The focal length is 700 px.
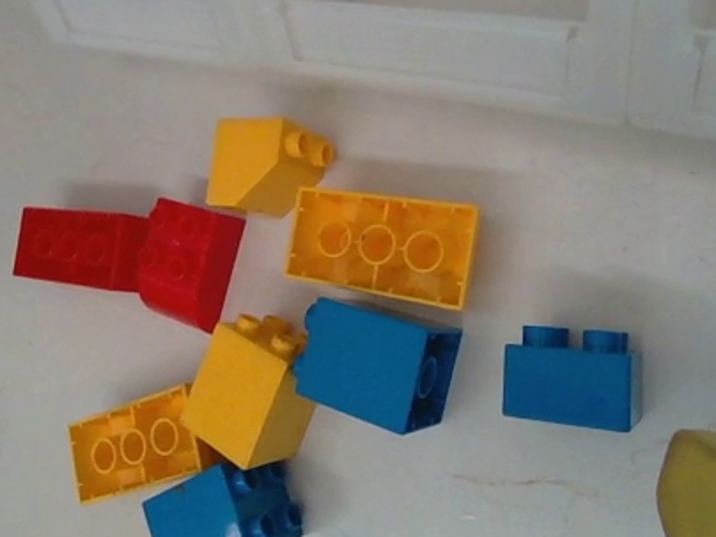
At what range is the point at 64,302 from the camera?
318 millimetres

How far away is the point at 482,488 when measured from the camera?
226 millimetres

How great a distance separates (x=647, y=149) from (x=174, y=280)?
17.0 centimetres

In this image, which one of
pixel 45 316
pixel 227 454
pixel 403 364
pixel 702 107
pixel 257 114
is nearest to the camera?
pixel 702 107

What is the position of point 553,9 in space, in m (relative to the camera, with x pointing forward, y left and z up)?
(0.224, -0.063, 0.084)

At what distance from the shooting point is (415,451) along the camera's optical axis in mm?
236

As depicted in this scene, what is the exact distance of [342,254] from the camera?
0.231 m

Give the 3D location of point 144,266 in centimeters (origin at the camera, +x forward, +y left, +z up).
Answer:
(26.7, 8.3, 0.1)

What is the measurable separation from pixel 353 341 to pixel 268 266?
6.7cm

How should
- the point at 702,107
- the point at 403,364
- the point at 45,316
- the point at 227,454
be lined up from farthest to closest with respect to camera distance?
the point at 45,316
the point at 227,454
the point at 403,364
the point at 702,107

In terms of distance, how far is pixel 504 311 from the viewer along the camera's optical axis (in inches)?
8.92

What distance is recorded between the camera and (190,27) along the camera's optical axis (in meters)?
0.244

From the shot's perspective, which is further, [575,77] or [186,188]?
[186,188]

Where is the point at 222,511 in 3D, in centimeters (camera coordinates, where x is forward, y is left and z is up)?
(23.1, 4.5, -7.9)

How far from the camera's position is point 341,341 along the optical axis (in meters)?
0.217

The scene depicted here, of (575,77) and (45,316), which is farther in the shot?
(45,316)

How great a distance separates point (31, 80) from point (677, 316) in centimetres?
31.6

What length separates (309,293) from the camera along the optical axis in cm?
25.9

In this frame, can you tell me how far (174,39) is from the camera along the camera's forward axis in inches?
9.95

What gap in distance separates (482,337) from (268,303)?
0.084 m

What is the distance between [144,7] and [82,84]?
0.092 meters

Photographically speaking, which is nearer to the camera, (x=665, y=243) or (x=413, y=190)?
(x=665, y=243)

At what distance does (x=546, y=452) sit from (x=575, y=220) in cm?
7.1
